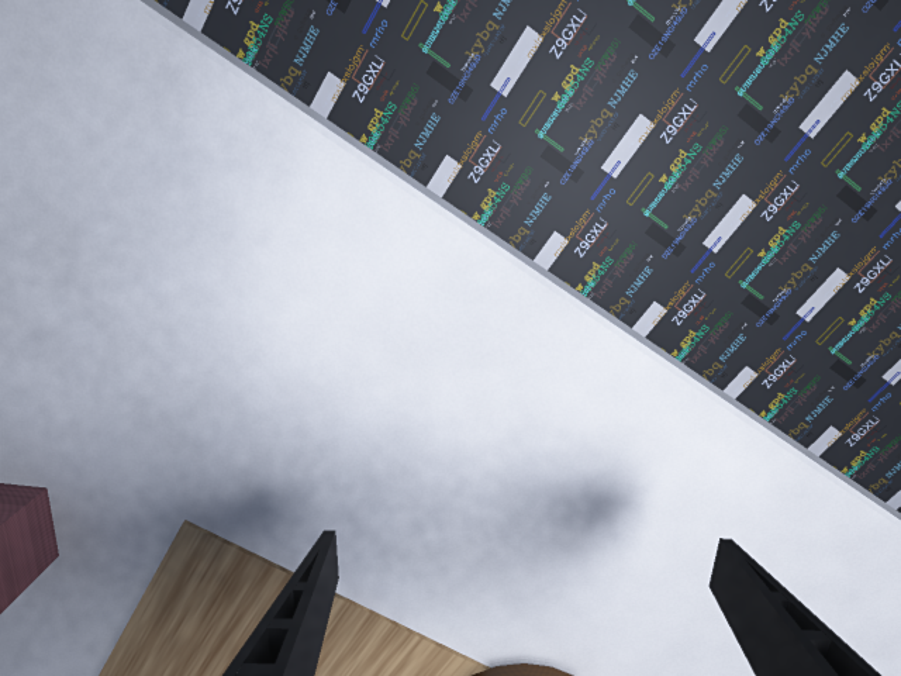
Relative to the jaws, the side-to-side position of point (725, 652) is 0.084 meters right.
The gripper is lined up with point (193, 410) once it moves 0.105 meters left and 0.028 meters up.
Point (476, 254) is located 0.087 meters from the end effector's fingertips.
